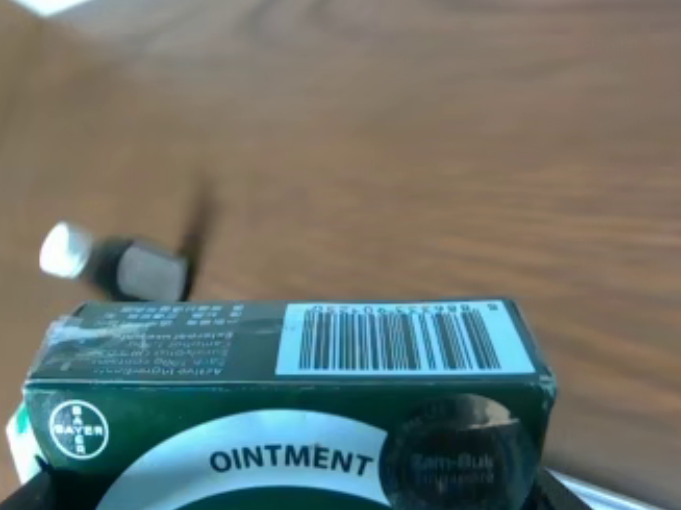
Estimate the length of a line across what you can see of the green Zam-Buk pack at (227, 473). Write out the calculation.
Real span ≈ 5.6 cm
Edge pixels: (55, 473), (534, 473)
Apparent span = 534 - 55 = 479 px
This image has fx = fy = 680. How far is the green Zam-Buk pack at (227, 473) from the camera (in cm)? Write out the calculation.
Depth = focal length · real span / apparent span = 680 · 5.6 / 479 = 7.9 cm
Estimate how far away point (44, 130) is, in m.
0.846
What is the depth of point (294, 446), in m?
0.077
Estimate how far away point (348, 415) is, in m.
0.075
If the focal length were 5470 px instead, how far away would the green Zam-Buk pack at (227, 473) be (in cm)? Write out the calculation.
Depth = focal length · real span / apparent span = 5470 · 5.6 / 479 = 63.9 cm
